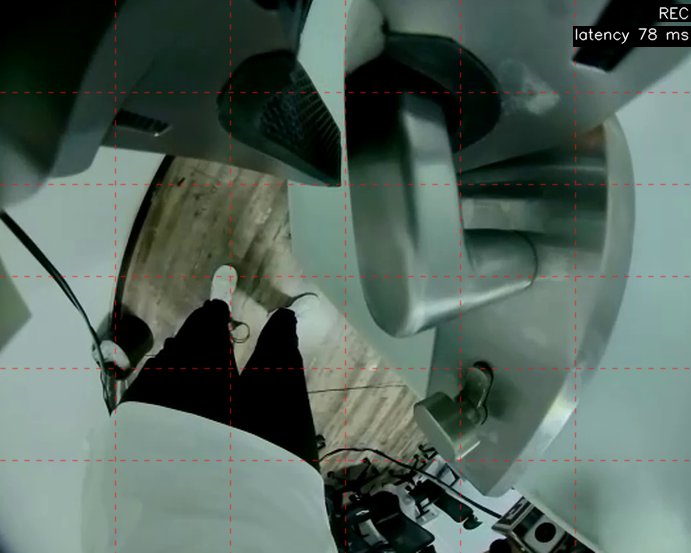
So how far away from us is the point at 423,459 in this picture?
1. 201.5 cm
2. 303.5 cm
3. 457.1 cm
1. 201.5 cm
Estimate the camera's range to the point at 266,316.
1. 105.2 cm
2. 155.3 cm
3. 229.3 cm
1. 105.2 cm
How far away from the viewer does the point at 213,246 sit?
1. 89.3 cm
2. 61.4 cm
1. 89.3 cm
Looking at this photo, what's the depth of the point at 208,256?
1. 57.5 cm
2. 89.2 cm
2. 89.2 cm
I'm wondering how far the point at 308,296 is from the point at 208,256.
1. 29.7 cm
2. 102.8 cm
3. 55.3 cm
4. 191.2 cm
3. 55.3 cm
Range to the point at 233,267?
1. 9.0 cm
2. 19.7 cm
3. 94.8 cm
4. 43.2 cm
3. 94.8 cm
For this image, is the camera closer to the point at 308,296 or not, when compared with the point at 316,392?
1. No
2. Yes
2. Yes
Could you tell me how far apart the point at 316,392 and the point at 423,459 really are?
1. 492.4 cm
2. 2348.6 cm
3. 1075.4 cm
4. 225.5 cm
4. 225.5 cm
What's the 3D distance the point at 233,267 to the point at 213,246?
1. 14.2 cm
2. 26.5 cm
1. 14.2 cm
